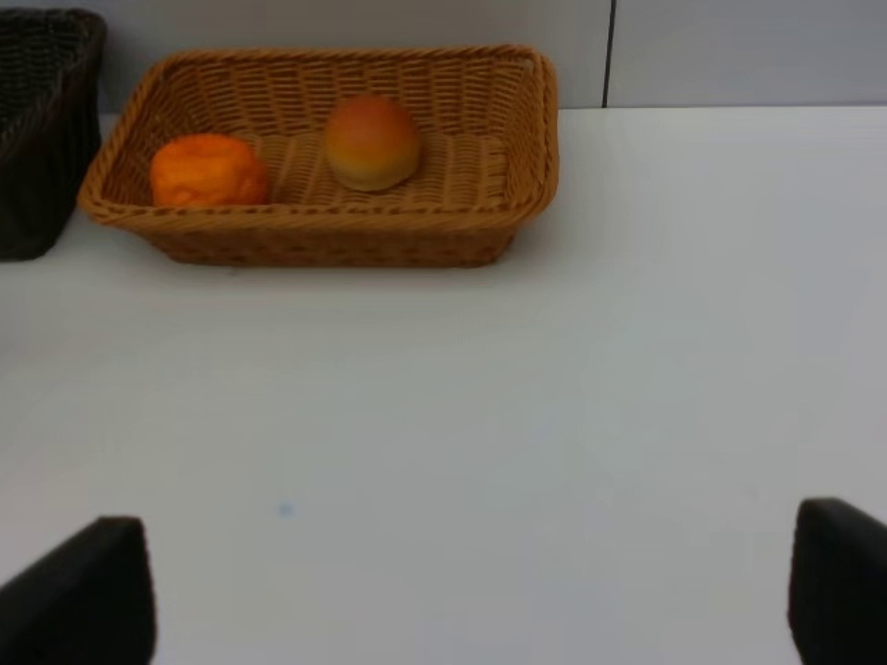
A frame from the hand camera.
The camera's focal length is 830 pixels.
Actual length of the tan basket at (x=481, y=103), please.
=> Around 28.8 centimeters long.
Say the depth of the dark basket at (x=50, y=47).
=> It's roughly 61.3 centimeters from the lens.
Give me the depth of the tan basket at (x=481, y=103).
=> Maybe 61.7 centimeters.
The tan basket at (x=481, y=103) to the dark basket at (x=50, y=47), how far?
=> Roughly 31.6 centimeters in a straight line.
